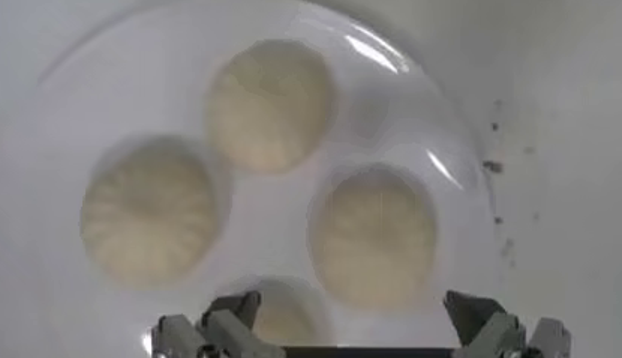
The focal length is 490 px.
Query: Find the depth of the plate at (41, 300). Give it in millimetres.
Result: About 294 mm
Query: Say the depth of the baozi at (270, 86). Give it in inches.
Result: About 12.3 in
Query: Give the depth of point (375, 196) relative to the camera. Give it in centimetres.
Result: About 31.5 cm
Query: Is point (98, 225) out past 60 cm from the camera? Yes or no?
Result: No
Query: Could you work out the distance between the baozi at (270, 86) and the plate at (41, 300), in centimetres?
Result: About 18.8 cm
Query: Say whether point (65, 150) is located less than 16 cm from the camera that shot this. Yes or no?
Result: No
